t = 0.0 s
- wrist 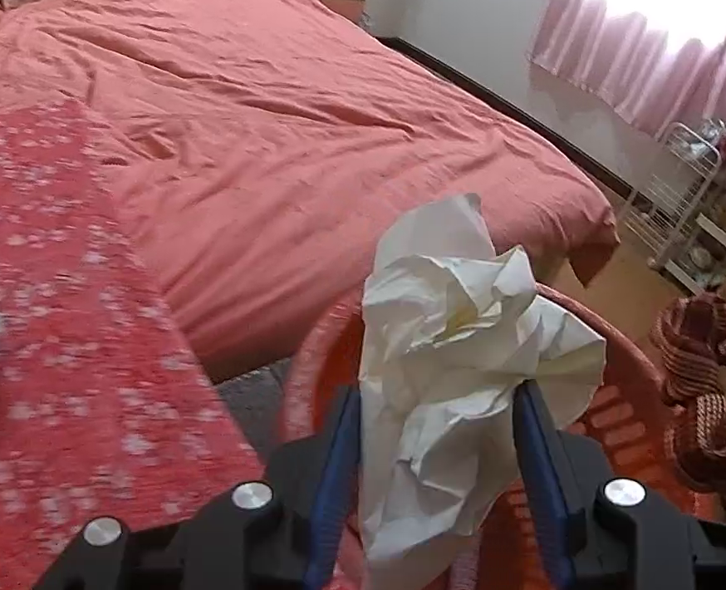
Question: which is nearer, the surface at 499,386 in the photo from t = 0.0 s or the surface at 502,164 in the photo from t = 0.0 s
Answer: surface at 499,386 in the photo from t = 0.0 s

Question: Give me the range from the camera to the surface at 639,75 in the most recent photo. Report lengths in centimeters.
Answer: 184.3

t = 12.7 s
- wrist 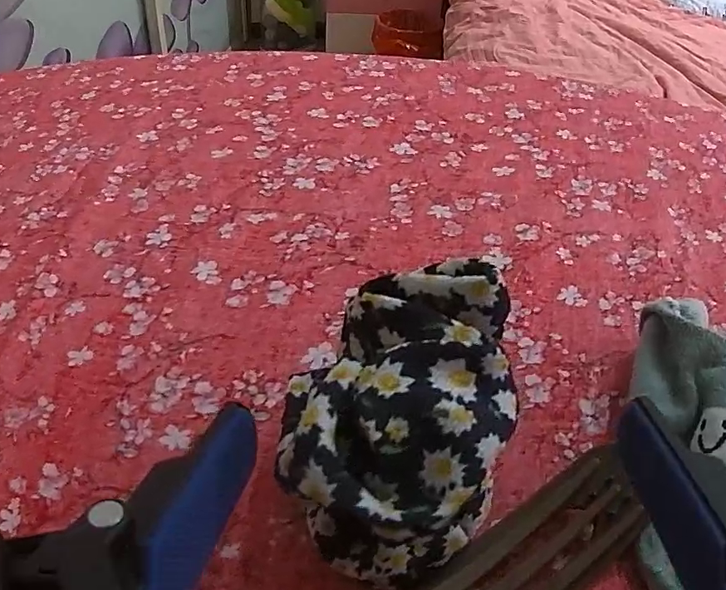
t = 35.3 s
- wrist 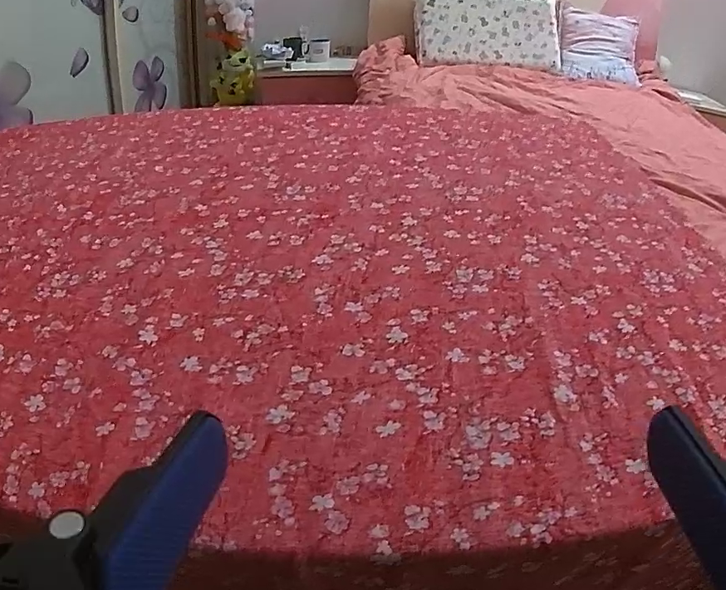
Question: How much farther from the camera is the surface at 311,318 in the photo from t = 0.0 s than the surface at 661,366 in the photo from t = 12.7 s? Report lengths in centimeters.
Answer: 52.0

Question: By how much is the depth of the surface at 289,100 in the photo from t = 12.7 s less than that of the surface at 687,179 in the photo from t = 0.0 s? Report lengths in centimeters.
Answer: 153.9

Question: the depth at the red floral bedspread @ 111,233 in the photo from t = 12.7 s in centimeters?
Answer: 21.7

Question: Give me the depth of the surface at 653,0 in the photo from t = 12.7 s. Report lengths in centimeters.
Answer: 139.6

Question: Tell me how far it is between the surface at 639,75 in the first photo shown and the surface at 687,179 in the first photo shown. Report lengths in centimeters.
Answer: 50.7

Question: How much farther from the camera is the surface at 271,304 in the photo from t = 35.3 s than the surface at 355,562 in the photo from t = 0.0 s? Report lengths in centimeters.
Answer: 10.6

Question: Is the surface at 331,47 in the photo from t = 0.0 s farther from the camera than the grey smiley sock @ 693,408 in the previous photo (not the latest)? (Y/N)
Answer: Y.

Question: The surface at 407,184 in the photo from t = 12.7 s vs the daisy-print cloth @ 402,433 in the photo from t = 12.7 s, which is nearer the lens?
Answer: daisy-print cloth @ 402,433 in the photo from t = 12.7 s

